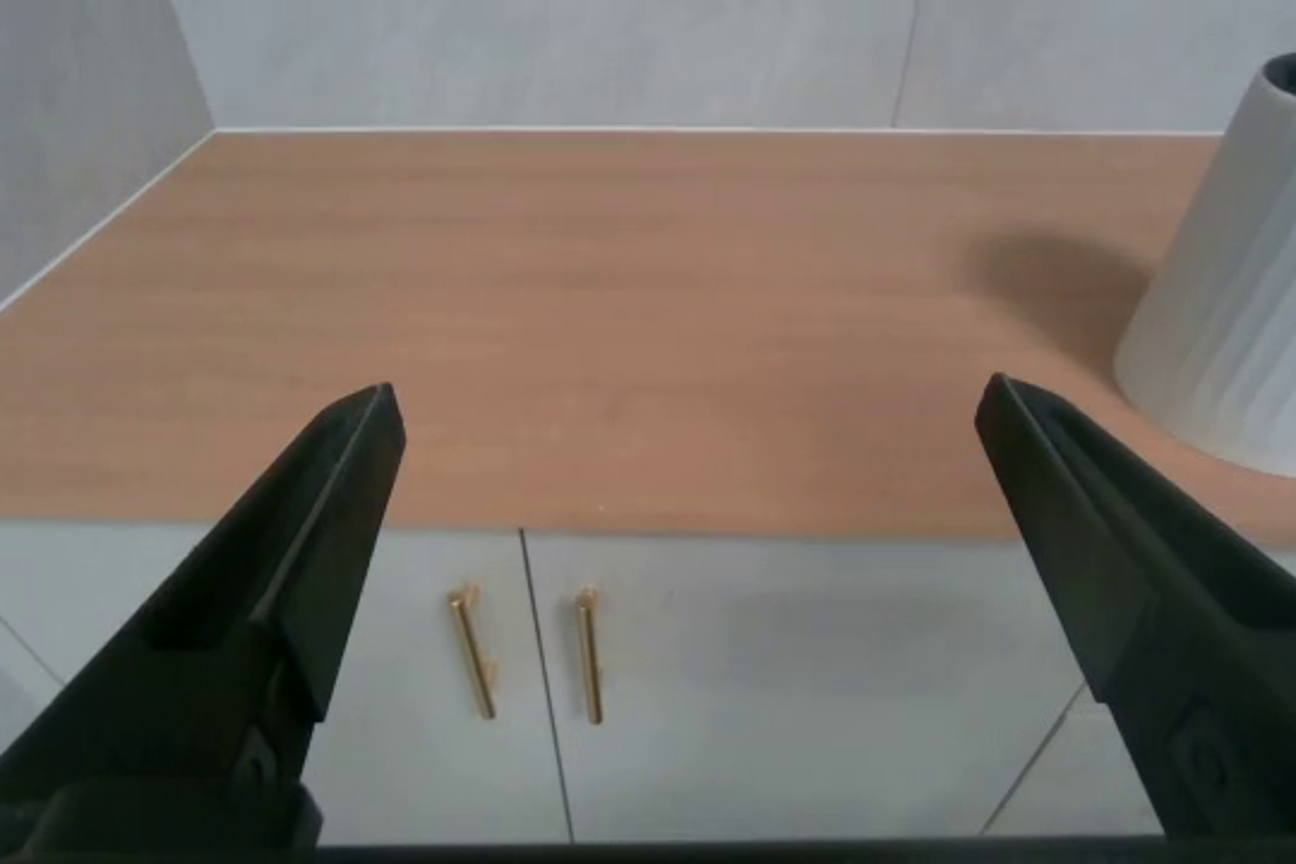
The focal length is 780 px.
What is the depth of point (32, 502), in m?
0.449
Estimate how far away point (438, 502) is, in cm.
44.1
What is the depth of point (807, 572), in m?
0.484
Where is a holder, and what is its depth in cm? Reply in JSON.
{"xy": [1287, 265], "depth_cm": 40.8}
